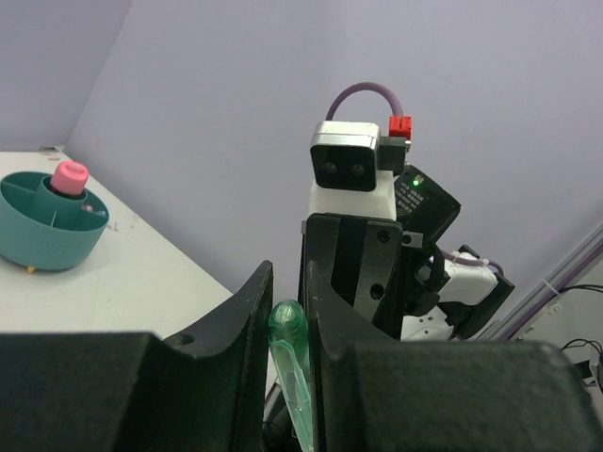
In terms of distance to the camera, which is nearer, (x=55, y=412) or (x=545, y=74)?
(x=55, y=412)

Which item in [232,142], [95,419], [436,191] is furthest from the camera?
[232,142]

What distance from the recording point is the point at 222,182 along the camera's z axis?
2.692 feet

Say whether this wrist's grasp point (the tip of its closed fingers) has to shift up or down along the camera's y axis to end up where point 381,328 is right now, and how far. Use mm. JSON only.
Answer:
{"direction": "down", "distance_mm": 35}

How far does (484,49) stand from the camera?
649 millimetres

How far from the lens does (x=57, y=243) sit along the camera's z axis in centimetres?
51.7

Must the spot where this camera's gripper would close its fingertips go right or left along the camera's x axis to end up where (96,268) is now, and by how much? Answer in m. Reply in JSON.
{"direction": "left", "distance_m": 0.351}

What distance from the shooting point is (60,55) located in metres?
0.73

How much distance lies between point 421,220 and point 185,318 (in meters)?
0.50

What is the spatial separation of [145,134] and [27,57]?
24.3 cm

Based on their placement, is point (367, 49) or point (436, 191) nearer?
point (436, 191)

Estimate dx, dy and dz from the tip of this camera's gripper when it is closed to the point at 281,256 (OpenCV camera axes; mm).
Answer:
(-50, 37, 671)

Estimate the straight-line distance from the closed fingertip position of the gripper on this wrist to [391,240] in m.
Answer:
0.09

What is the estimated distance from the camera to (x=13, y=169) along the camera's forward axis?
0.70 m

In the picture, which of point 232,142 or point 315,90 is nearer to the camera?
point 315,90

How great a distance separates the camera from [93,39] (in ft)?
2.52

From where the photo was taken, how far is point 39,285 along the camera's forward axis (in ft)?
1.73

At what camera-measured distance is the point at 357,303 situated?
20.6 centimetres

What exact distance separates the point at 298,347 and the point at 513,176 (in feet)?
2.27

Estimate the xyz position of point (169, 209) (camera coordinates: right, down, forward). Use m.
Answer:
(-0.325, -0.045, 0.861)

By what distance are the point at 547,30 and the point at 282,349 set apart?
754 mm

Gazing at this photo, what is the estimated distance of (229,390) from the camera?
6.2 centimetres

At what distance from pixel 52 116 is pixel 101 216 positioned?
39.4 centimetres

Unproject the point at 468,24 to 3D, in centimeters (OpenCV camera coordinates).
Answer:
(28.8, -36.4, 64.8)

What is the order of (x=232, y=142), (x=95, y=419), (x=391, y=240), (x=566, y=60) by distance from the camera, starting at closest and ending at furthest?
(x=95, y=419)
(x=391, y=240)
(x=566, y=60)
(x=232, y=142)

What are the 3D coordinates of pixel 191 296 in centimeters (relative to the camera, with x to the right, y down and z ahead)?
(-22.7, 13.2, 71.9)

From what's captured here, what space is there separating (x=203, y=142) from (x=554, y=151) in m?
0.70
